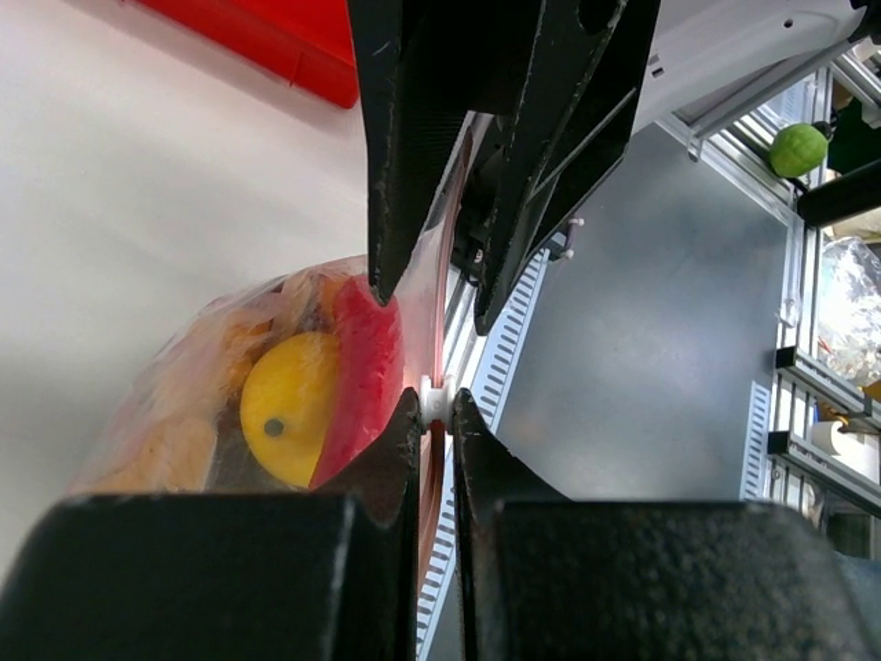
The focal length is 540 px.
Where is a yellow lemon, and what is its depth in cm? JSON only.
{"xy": [282, 415], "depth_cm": 25.9}
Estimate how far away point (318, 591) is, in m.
0.031
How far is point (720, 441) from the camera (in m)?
0.640
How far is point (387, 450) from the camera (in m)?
0.100
